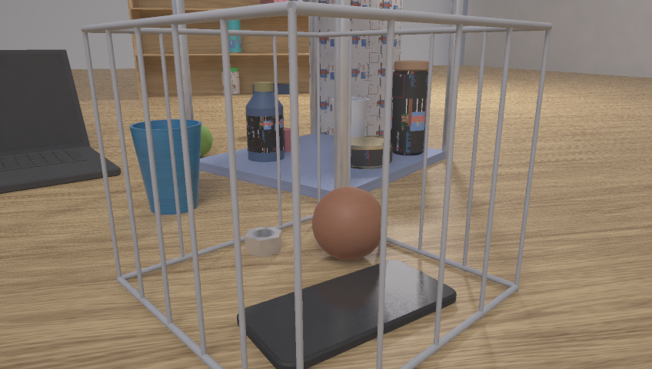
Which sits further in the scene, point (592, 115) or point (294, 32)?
point (592, 115)

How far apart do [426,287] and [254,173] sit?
1.219 ft

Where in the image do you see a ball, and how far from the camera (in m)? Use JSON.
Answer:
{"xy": [347, 223], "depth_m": 0.389}

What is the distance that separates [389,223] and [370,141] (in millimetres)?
231

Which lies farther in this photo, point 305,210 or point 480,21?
point 305,210

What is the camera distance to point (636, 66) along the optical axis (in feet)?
10.325

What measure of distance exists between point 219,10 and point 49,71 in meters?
0.832

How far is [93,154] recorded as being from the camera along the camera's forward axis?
80.0cm

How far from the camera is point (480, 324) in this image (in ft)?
1.067

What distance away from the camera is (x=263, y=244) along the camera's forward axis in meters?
0.428

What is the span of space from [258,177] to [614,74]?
11.585 ft

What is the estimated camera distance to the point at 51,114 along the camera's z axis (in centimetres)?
85.1

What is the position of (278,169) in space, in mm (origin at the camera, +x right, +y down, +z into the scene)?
(-49, -15, 476)

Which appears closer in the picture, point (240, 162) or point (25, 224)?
point (25, 224)

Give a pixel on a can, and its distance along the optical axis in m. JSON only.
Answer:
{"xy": [367, 152], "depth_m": 0.678}

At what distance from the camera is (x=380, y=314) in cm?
24.3

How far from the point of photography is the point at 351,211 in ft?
1.284

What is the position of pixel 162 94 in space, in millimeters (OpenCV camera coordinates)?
(-692, -382, 1957)

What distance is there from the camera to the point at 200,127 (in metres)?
0.542
